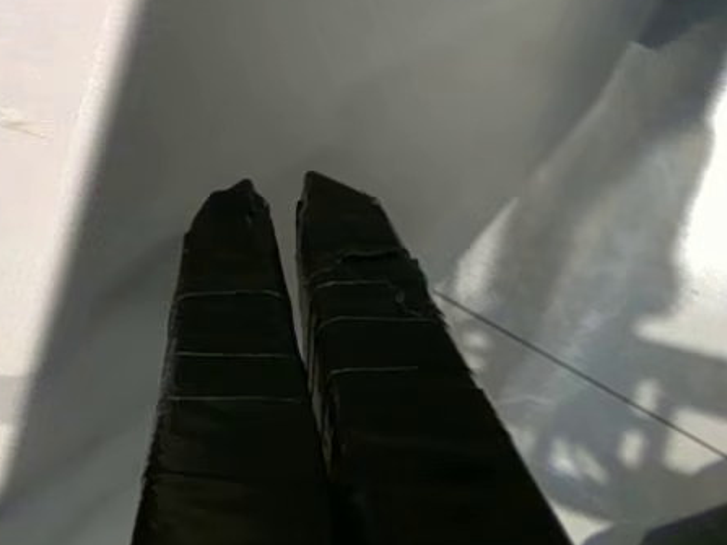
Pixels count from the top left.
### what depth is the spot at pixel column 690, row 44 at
Around 0.810 m.

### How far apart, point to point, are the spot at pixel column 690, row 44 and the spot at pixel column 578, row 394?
About 0.299 m apart.

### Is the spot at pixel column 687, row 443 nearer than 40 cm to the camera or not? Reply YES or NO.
NO.

